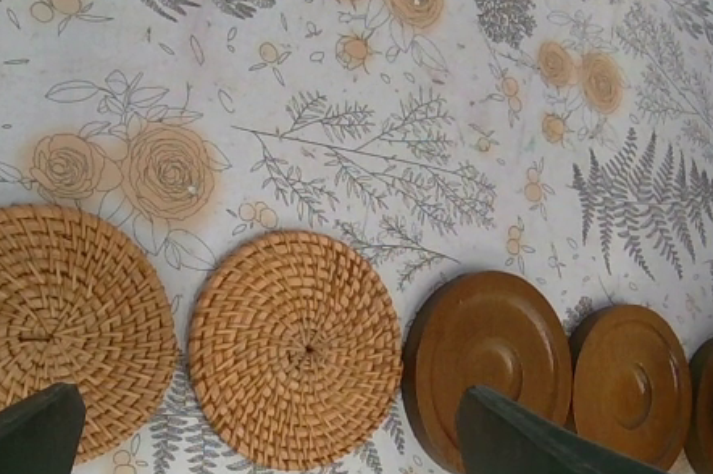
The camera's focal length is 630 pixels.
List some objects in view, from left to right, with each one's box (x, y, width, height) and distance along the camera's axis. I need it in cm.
round woven rattan coaster: [189, 232, 213, 237], 27.8 cm
round brown wooden coaster: [571, 305, 121, 164], 37.7 cm

